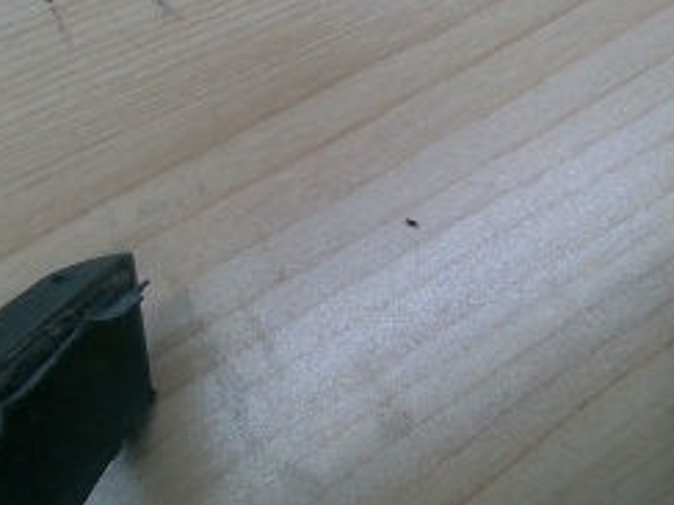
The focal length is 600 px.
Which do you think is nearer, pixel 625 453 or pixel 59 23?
pixel 625 453

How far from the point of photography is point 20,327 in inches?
2.71

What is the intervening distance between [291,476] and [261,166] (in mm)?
55

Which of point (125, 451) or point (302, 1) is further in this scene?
point (302, 1)

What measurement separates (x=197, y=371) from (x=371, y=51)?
0.07 m

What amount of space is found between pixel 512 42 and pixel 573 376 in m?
0.07

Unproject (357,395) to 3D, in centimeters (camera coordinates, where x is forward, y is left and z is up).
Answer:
(9.8, -0.4, -2.3)

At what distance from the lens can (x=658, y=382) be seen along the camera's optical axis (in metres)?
0.10

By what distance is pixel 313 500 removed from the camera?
3.65 inches

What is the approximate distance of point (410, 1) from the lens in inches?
5.03

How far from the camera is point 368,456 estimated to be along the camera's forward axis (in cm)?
9.5

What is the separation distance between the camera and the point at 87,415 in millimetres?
73

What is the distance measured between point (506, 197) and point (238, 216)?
0.163ft

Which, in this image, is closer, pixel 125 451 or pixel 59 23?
pixel 125 451

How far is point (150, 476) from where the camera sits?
96 mm

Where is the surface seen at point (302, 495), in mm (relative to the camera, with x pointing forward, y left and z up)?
(93, 5, -37)

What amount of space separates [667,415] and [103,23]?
0.13 m

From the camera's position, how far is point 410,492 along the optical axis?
93mm

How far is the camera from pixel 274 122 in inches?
4.63

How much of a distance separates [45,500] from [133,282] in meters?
0.03

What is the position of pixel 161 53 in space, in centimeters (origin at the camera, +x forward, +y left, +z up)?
(12.5, 3.6, 4.1)
